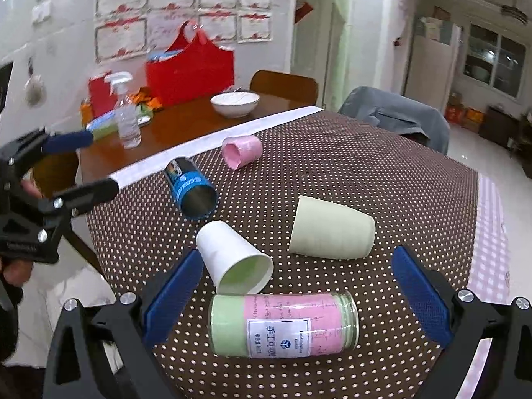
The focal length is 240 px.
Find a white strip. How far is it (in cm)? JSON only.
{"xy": [156, 163], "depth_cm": 48.2}
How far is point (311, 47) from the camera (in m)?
2.152
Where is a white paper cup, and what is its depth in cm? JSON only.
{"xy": [234, 256], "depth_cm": 22.7}
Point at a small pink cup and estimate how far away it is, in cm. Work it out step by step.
Position in the image: (239, 151)
Opposite edges: (222, 154), (262, 150)
Span in the image = √((262 - 222)² + (154 - 150)²) = 40 px
Real span ≈ 8.8 cm
Distance from the camera = focal length · real span / span in the image = 240 · 8.8 / 40 = 52.8 cm
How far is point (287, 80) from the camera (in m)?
1.105
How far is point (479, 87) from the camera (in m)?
3.181
